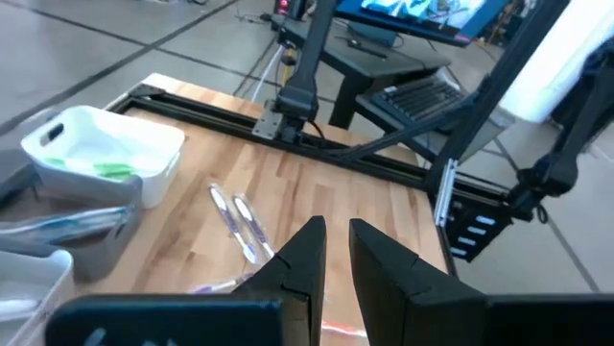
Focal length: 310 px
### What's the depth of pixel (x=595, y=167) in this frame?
It's 136.6 inches away.

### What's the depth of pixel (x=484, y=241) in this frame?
It's 31.8 inches away.

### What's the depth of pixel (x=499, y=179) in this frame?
It's 104.5 inches away.

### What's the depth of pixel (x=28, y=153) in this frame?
It's 17.1 inches away.

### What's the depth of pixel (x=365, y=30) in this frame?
It's 43.6 inches away.

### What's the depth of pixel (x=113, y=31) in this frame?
It's 112.0 inches away.

